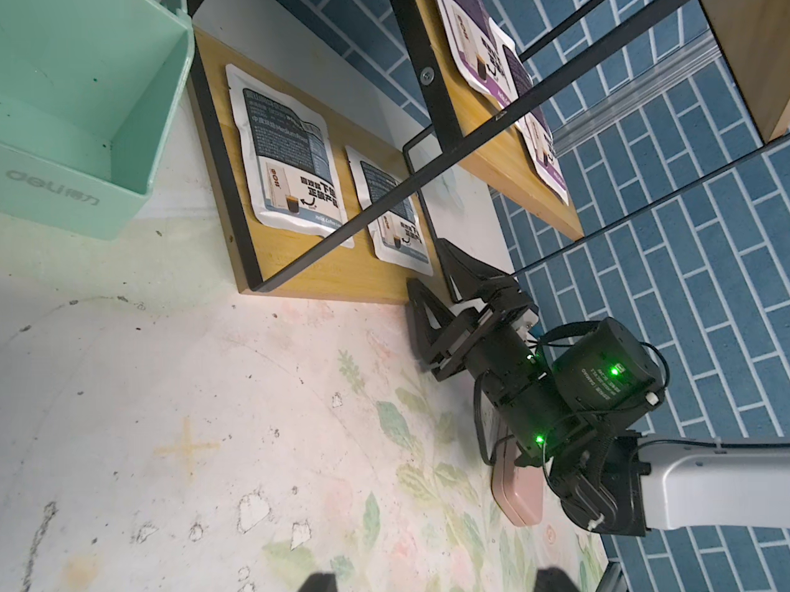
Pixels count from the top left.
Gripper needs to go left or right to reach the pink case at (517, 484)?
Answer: right
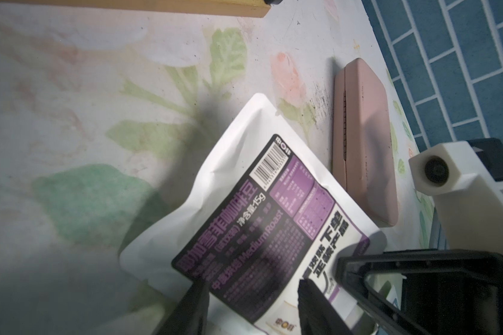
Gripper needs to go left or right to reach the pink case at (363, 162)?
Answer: right
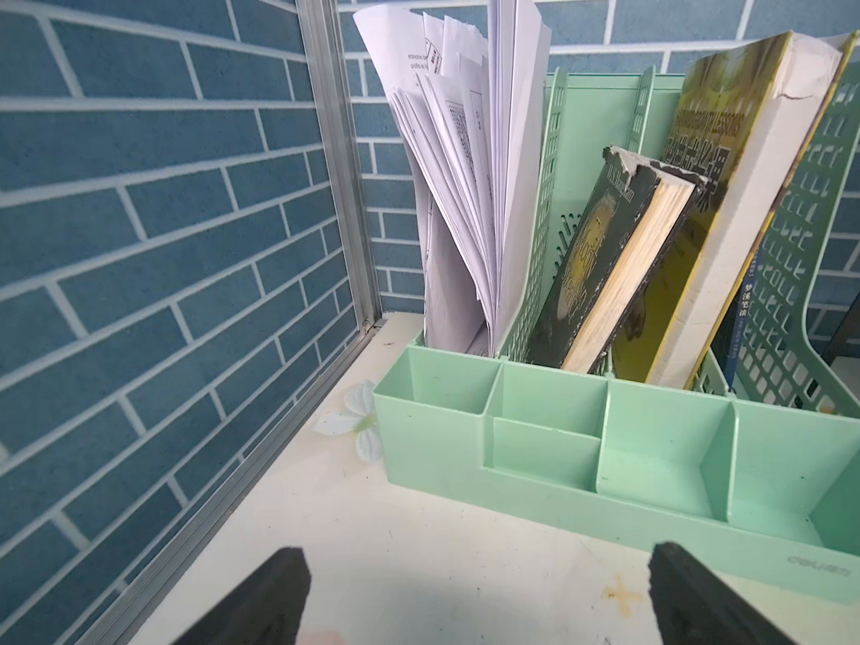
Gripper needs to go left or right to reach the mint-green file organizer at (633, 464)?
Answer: right
